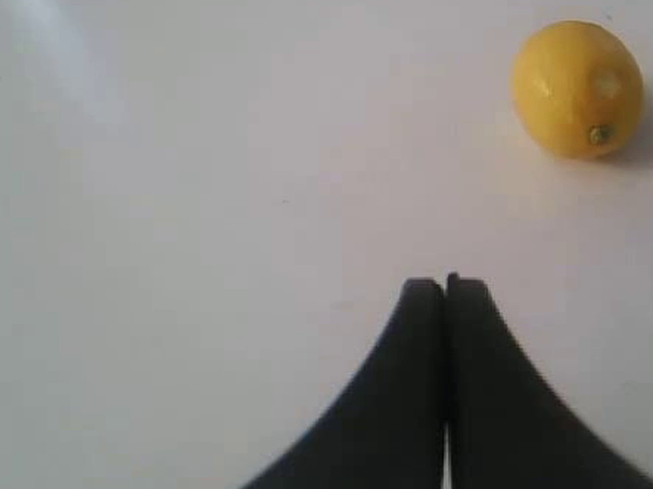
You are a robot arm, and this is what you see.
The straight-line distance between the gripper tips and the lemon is 17.9 cm.
